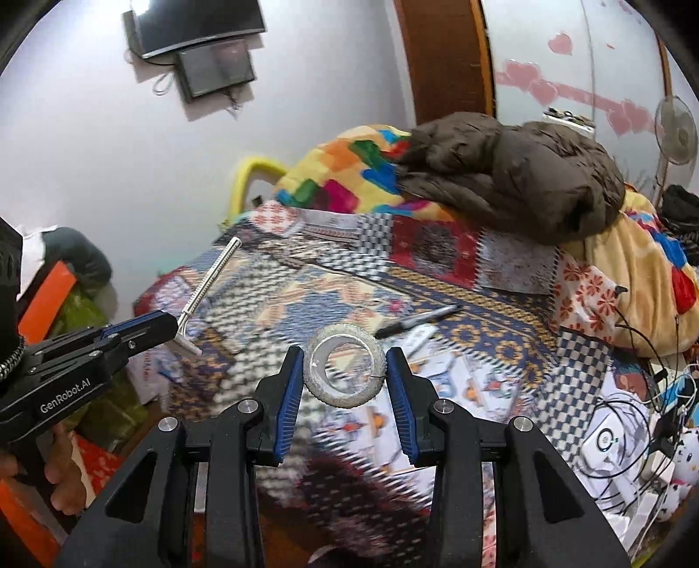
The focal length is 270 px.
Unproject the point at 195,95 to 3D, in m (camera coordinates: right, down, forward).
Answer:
(-0.662, -0.879, 0.853)

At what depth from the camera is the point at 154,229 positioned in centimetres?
103.3

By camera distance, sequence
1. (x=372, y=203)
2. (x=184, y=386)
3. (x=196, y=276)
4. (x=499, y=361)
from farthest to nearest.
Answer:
1. (x=372, y=203)
2. (x=196, y=276)
3. (x=184, y=386)
4. (x=499, y=361)

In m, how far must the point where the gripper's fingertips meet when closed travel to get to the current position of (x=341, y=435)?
0.221

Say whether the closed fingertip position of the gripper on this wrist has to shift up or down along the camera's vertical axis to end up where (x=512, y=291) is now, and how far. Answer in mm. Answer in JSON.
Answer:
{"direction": "up", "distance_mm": 32}

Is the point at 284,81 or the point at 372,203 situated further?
the point at 284,81

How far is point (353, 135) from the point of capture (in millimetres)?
867

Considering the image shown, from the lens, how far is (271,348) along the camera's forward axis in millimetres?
419

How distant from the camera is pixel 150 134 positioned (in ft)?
2.738

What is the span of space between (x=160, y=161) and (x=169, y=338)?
1.234m

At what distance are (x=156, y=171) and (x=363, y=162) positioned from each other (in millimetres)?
945

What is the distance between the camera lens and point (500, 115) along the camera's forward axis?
1.386 metres

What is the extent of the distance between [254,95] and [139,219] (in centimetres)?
89.8

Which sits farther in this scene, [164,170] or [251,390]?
[164,170]

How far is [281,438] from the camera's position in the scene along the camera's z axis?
6.6 centimetres

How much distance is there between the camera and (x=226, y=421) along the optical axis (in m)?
0.067

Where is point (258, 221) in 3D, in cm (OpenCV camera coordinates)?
(-26.5, -21.5, 81.7)

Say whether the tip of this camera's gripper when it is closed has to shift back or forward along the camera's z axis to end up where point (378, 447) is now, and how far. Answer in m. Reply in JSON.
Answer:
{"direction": "forward", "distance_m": 0.148}

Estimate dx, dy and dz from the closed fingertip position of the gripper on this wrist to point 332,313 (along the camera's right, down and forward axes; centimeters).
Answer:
(-1.5, 0.5, 31.9)

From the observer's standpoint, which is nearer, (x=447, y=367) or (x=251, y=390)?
(x=447, y=367)

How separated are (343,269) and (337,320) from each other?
12.9 cm

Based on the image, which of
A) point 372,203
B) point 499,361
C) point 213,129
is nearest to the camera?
point 499,361

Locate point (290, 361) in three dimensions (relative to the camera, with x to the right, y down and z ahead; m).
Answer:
(-0.021, 0.030, 0.106)

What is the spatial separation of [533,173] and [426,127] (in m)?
0.419

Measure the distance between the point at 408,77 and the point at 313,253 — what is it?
264.5cm

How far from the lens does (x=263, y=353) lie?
16.26 inches

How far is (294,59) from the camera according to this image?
3.996 ft
